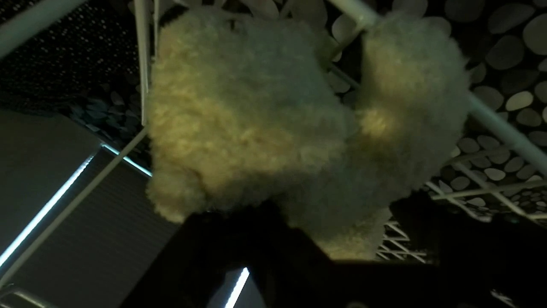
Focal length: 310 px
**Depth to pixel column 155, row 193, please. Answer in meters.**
Around 0.114 meters

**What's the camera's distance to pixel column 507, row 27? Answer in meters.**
Around 0.242 meters

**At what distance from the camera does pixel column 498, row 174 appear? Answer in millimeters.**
Around 366 millimeters

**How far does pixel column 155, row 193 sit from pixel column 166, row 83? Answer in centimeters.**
Around 4.0 centimeters

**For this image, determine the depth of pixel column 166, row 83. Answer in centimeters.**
Around 10.3 centimeters

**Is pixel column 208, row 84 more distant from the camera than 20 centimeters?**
No

